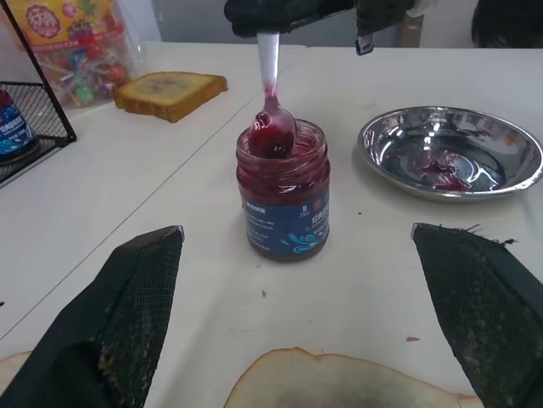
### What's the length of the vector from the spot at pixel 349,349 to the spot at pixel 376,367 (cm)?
About 1.8 cm

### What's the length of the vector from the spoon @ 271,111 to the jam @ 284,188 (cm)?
About 4.3 cm

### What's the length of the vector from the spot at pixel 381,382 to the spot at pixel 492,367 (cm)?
About 10.0 cm

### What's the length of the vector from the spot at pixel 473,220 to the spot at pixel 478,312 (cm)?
About 19.9 cm

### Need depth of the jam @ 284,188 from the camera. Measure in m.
About 0.183 m

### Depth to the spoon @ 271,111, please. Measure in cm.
About 18.6 cm

